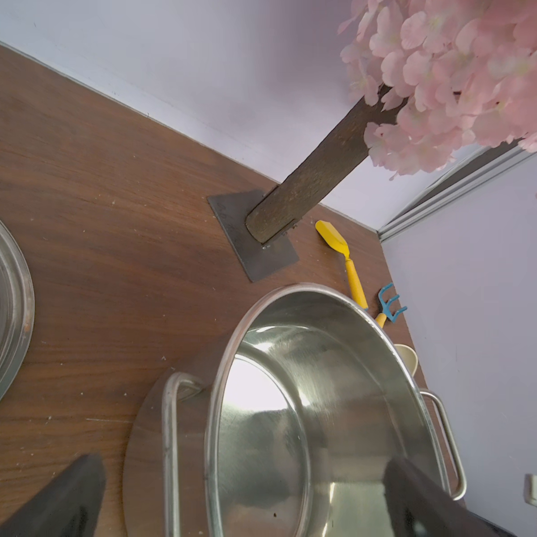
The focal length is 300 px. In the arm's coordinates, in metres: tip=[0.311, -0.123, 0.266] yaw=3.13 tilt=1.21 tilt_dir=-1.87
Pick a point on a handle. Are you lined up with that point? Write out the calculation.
Handle: pixel (179, 379)
Going straight down, the gripper lands at: (73, 497)
Gap right in the image ≈ 0.013 m
Gap up in the image ≈ 0.050 m
Image right, in the arm's axes = (cos(yaw), sin(yaw)) = (cos(3.13), sin(3.13)) = (-1.000, 0.012)
Image up, in the arm's axes = (-sin(yaw), cos(yaw)) = (-0.012, -1.000)
Move = gap right * image right + gap up * image up = 0.013 * (-1.000, 0.012) + 0.050 * (-0.012, -1.000) = (-0.014, -0.050) m
Goal = tip + move = (0.311, -0.123) + (-0.014, -0.050) = (0.297, -0.173) m
Distance to move = sqrt((-0.014)^2 + (-0.050)^2) = 0.052 m
Lined up (within 0.02 m)? 0.052 >= 0.02, so no
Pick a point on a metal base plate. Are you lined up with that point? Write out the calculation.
Metal base plate: pixel (262, 260)
Going straight down, the gripper lands at: (73, 497)
Gap right in the image ≈ 0.193 m
Gap up in the image ≈ 0.314 m
Image right, in the arm's axes = (cos(yaw), sin(yaw)) = (cos(3.13), sin(3.13)) = (-1.000, 0.012)
Image up, in the arm's axes = (-sin(yaw), cos(yaw)) = (-0.012, -1.000)
Move = gap right * image right + gap up * image up = 0.193 * (-1.000, 0.012) + 0.314 * (-0.012, -1.000) = (-0.197, -0.312) m
Goal = tip + move = (0.311, -0.123) + (-0.197, -0.312) = (0.114, -0.435) m
Distance to move = sqrt((-0.197)^2 + (-0.312)^2) = 0.369 m
Lined up (within 0.02 m)? 0.369 >= 0.02, so no
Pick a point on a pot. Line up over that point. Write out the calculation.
Pot: pixel (272, 426)
Going straight down, the gripper lands at: (73, 497)
Gap right in the image ≈ 0.210 m
Gap up in the image ≈ 0.076 m
Image right, in the arm's axes = (cos(yaw), sin(yaw)) = (cos(3.13), sin(3.13)) = (-1.000, 0.012)
Image up, in the arm's axes = (-sin(yaw), cos(yaw)) = (-0.012, -1.000)
Move = gap right * image right + gap up * image up = 0.210 * (-1.000, 0.012) + 0.076 * (-0.012, -1.000) = (-0.211, -0.073) m
Goal = tip + move = (0.311, -0.123) + (-0.211, -0.073) = (0.100, -0.196) m
Distance to move = sqrt((-0.211)^2 + (-0.073)^2) = 0.223 m
Lined up already (within 0.02 m)? 0.223 >= 0.02, so no
